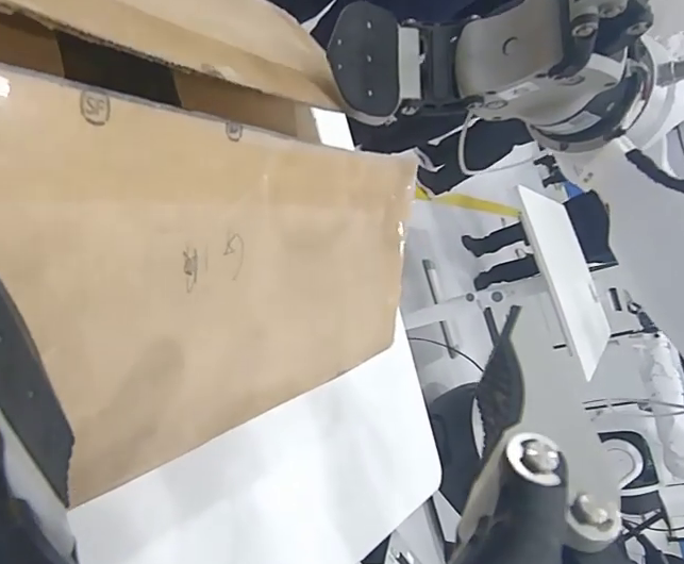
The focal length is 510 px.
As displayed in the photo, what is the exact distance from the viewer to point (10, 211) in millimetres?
110

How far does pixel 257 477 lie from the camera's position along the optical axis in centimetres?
43.0

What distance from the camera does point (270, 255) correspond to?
0.223 m

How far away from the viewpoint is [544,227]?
170.8cm

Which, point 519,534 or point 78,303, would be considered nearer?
point 519,534

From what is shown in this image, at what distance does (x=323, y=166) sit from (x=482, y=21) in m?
0.109

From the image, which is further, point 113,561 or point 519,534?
point 113,561

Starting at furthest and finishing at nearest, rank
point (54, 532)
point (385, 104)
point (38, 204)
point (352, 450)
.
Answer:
point (352, 450) > point (385, 104) > point (38, 204) > point (54, 532)

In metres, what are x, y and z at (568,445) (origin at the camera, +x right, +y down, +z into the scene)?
(0.037, 0.027, 0.091)

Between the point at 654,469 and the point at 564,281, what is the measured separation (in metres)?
0.709

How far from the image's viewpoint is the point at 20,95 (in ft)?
0.363

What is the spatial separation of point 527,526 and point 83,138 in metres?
0.132

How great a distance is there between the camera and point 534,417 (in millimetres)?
93

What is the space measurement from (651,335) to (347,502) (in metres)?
1.652

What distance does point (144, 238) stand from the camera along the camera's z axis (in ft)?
0.503

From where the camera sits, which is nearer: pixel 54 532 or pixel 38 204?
pixel 54 532

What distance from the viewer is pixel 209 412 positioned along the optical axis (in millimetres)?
197

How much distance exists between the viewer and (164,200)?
0.160 m

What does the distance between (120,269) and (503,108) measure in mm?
232

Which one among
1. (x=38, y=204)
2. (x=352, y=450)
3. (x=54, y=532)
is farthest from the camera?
(x=352, y=450)

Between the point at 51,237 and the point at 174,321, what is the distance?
2.35 inches

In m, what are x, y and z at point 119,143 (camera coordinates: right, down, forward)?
(-0.064, -0.041, 0.140)

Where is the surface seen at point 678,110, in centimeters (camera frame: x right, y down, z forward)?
(19.4, -10.0, 32.2)
